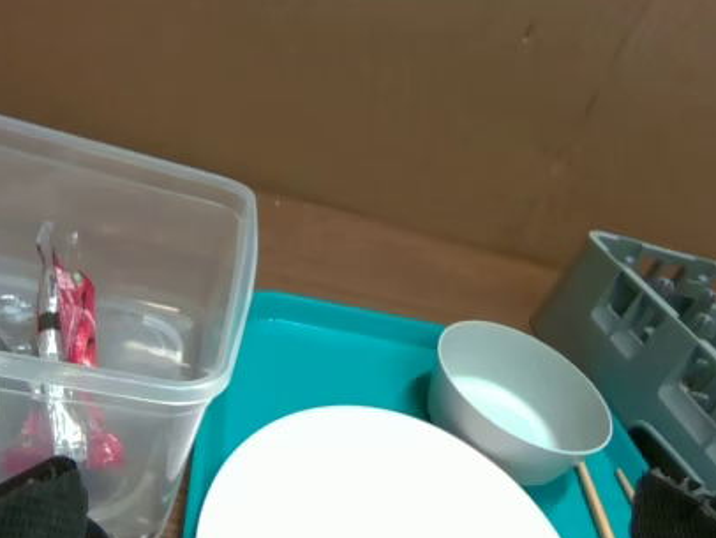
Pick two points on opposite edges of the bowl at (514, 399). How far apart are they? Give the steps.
Real size ≈ 11.2 cm
Opposite edges: (439, 347), (590, 454)
Size in the image = √((590 - 439)² + (454 - 347)²) = 185 px
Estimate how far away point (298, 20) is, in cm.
52.0
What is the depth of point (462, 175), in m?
0.618
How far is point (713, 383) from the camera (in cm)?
37.1
